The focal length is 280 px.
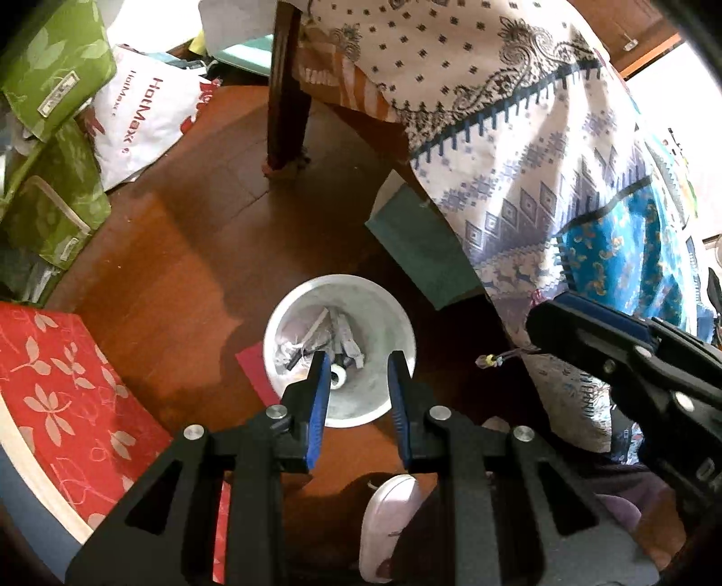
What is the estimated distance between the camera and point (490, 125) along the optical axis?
0.136m

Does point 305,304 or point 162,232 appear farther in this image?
point 162,232

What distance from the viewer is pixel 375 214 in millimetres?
536

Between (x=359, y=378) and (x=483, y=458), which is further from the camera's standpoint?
(x=359, y=378)

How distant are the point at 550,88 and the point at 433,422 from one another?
20.0cm

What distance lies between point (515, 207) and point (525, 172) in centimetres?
2.8

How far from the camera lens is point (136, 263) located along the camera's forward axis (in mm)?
412

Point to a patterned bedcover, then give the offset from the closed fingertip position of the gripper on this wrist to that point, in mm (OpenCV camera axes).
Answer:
[532, 180], offset (122, -113, 29)

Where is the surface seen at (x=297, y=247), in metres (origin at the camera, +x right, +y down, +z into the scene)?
(-0.121, -0.082, 0.513)

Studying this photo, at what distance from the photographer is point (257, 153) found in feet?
1.695

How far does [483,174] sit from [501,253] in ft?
0.242

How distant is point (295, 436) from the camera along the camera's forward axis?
0.070 m

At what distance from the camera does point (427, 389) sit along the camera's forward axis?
91mm

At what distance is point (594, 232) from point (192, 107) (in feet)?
2.405

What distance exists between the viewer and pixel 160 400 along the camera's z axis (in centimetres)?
39.0

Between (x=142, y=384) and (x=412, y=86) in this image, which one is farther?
(x=142, y=384)

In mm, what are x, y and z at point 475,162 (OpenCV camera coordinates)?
(74, -83, 157)

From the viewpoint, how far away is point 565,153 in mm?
136
